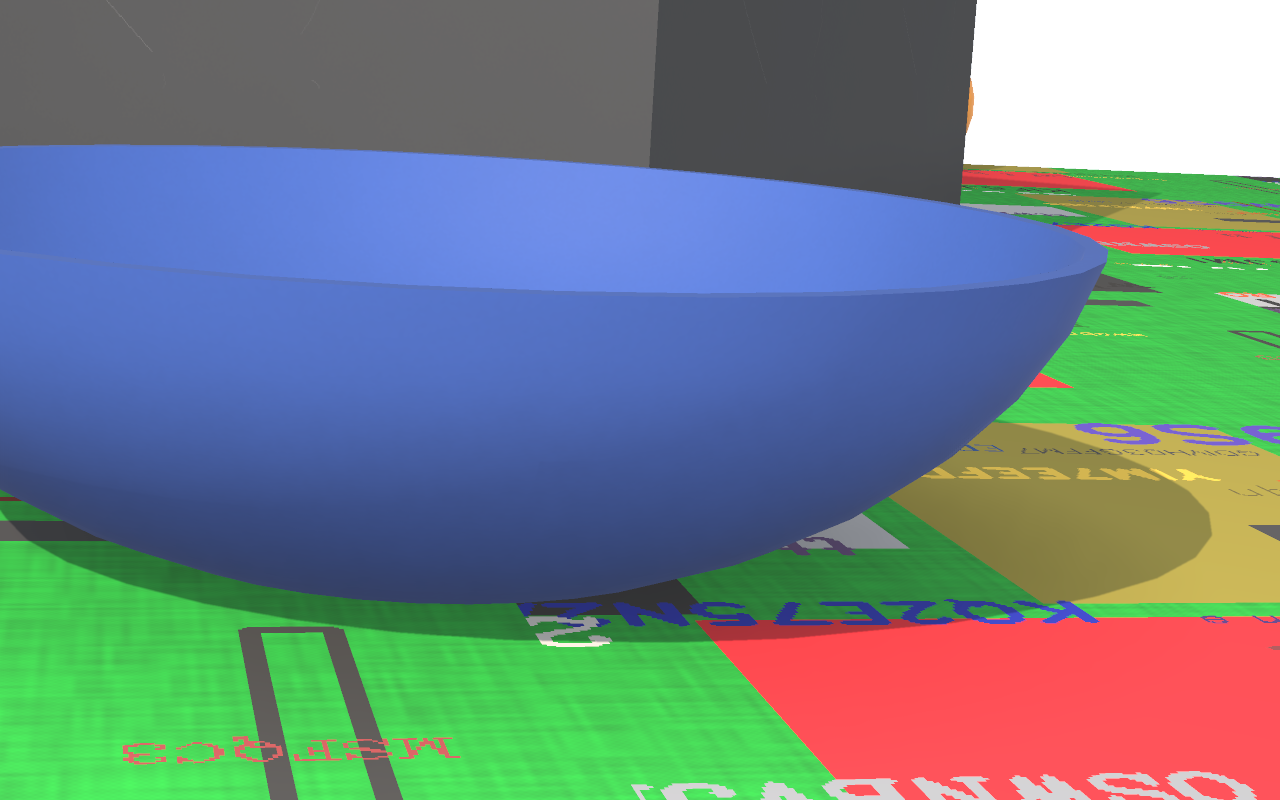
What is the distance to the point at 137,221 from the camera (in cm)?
37.4

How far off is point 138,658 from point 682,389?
0.07m

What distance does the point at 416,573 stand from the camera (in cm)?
26.0

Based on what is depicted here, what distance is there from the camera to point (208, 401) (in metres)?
0.23

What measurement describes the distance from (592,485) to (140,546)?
6.3 cm

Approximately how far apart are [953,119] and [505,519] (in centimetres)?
51.6

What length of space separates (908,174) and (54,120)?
0.891ft

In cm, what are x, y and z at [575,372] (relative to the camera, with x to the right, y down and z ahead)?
(-0.7, -0.3, 23.0)

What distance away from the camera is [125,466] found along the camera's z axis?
0.807ft

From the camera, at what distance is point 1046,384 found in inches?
18.80

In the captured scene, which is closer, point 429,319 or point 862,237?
point 429,319

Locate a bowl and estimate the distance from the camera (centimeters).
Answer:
(492, 384), 23.0 centimeters

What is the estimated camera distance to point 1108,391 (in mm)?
473

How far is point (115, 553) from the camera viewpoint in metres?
0.30

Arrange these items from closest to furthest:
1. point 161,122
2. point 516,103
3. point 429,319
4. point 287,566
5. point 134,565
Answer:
point 429,319 → point 287,566 → point 134,565 → point 516,103 → point 161,122

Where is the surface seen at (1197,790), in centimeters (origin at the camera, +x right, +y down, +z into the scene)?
(5.7, 4.0, 22.9)

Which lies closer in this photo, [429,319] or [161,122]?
[429,319]

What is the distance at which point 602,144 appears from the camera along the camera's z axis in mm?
483
